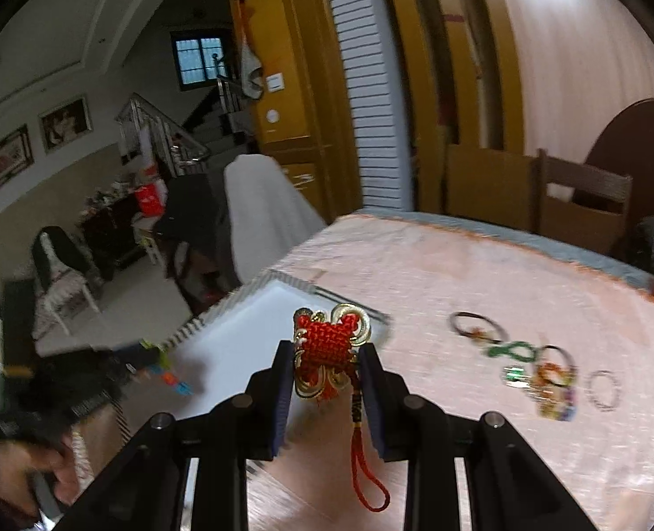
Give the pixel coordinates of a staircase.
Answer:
(175,137)

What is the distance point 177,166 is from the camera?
1.785 meters

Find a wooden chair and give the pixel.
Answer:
(583, 203)

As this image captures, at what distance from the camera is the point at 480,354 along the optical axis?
27.6 centimetres

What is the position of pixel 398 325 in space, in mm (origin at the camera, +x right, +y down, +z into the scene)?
(94, 79, 343)

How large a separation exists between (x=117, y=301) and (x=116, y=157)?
2393 mm

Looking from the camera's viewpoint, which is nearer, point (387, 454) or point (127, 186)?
point (387, 454)

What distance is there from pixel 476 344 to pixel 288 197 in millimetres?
793

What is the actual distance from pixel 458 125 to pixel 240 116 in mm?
3210

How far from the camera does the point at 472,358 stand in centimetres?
27.3

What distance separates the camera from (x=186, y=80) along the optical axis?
3.409m

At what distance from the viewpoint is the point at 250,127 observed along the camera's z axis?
3170 mm

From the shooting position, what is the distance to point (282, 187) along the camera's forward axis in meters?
0.909

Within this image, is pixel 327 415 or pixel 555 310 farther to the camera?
pixel 555 310

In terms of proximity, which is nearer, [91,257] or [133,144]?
[91,257]

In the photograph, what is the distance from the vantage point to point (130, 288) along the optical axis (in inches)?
88.17

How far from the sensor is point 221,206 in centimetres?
90.1

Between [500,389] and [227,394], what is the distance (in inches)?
12.33

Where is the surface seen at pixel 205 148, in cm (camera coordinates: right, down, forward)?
(-93.2, -91.9, 182.5)

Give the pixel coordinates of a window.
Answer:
[198, 61]
